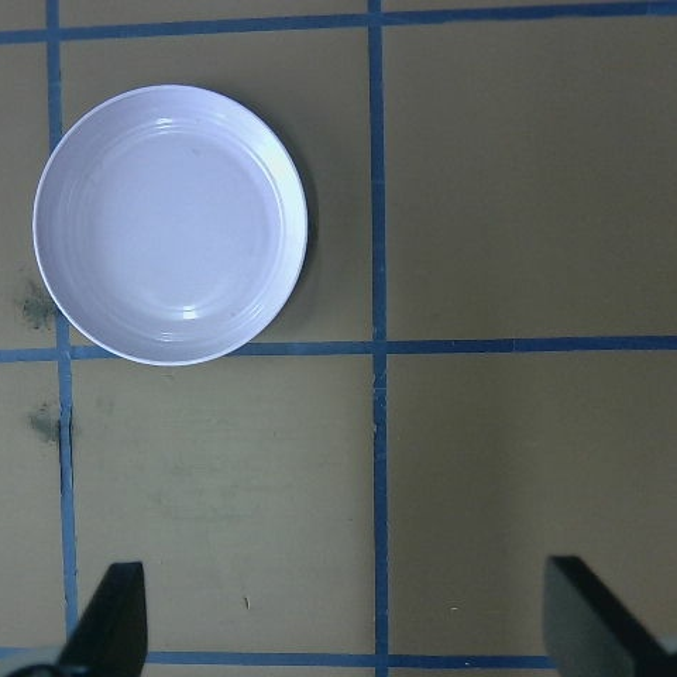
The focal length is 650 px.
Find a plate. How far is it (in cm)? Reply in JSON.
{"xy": [169, 205], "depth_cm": 48.6}
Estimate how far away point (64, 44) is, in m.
0.49
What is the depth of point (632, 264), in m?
0.47
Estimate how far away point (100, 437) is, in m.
0.50
